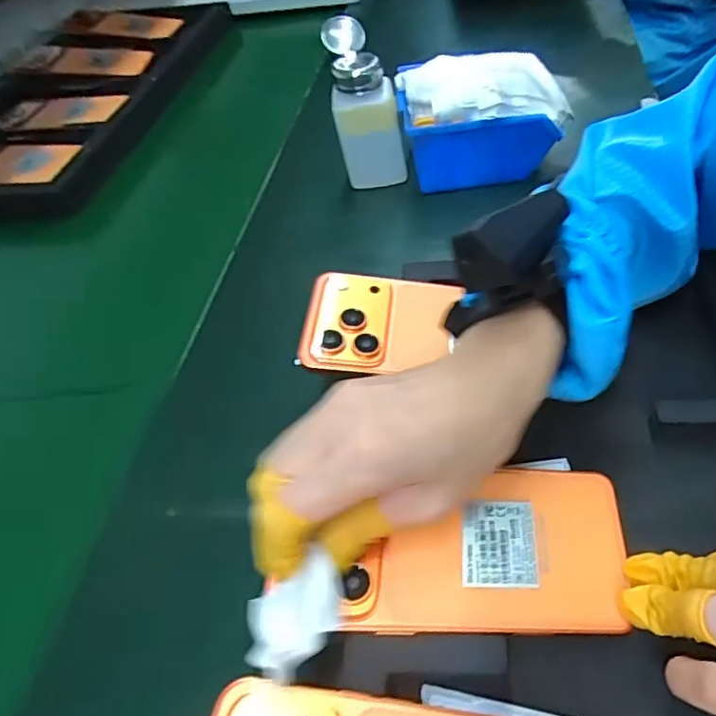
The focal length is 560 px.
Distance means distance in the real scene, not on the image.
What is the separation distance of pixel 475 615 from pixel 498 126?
0.356 m

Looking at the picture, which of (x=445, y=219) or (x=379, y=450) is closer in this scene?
(x=379, y=450)

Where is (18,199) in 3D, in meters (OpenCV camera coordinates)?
(-0.314, -0.156, 0.609)

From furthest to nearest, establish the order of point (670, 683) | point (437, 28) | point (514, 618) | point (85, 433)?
point (437, 28) → point (85, 433) → point (514, 618) → point (670, 683)

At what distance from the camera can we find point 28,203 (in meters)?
0.615

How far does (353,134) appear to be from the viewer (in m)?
0.466

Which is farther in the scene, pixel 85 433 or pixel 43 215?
pixel 43 215

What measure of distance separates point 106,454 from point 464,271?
356mm

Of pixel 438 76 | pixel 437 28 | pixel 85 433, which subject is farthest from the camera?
pixel 437 28

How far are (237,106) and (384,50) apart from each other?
0.244 m

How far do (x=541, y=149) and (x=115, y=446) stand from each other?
419 mm

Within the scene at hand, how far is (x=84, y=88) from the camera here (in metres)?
0.735

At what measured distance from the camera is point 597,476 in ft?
0.903

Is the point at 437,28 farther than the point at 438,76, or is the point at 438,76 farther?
the point at 437,28

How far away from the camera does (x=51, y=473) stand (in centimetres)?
47.5

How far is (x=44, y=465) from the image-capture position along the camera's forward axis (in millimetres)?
475

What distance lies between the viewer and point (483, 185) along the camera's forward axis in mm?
475

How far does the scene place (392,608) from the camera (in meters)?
0.247

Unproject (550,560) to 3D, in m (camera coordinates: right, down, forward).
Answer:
(0.092, 0.095, 0.255)

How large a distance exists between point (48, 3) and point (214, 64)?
33.8cm

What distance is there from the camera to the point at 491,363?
9.85 inches

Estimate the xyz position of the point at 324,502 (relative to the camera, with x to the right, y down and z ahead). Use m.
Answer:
(-0.009, 0.053, 0.216)

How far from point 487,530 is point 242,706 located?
0.391 ft
